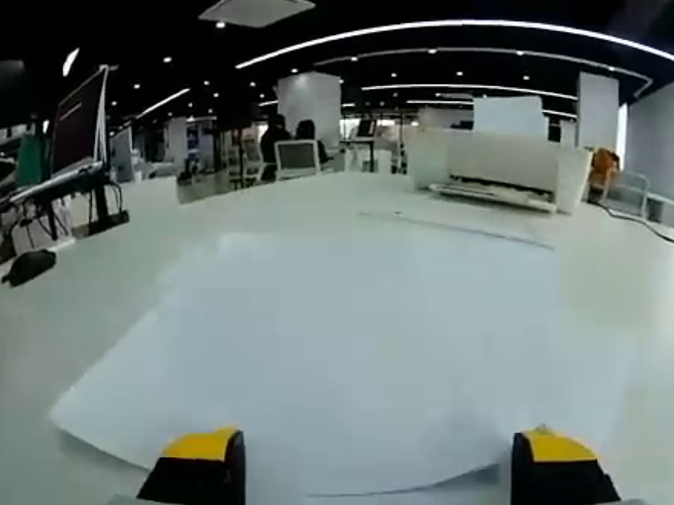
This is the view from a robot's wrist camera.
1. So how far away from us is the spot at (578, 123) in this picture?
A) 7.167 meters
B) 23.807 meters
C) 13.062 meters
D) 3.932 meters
D
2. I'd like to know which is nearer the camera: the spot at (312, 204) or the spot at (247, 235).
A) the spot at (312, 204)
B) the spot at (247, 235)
B
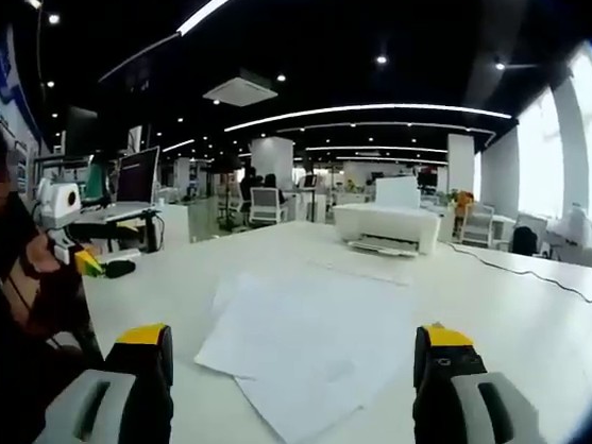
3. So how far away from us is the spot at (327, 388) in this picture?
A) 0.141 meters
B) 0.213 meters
B
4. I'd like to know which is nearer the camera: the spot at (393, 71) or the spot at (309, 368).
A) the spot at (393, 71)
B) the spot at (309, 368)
B
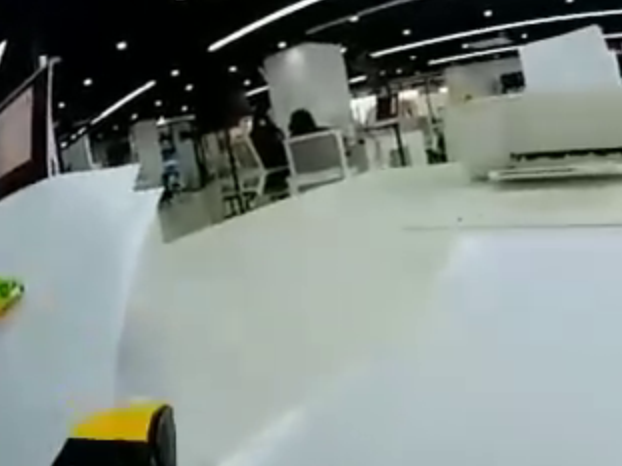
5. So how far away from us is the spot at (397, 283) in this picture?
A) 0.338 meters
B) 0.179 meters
A
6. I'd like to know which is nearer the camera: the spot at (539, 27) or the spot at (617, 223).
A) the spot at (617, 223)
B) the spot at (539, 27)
A
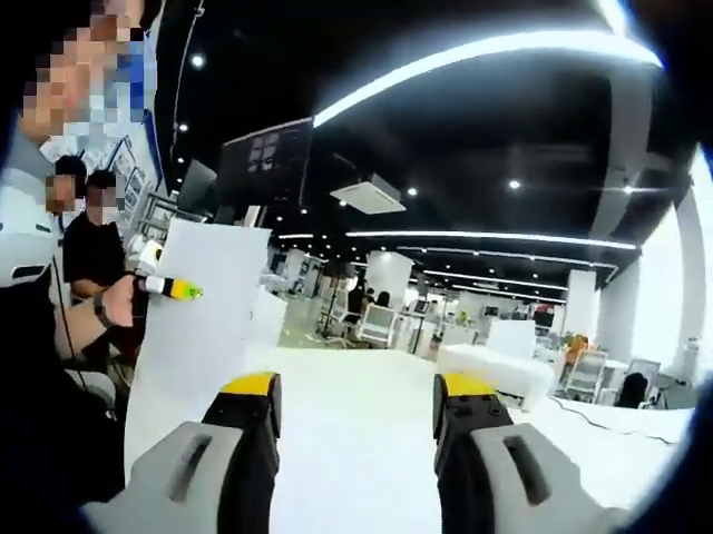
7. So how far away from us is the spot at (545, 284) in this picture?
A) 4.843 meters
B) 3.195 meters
A
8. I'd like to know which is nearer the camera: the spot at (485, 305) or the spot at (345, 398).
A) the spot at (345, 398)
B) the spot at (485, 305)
A
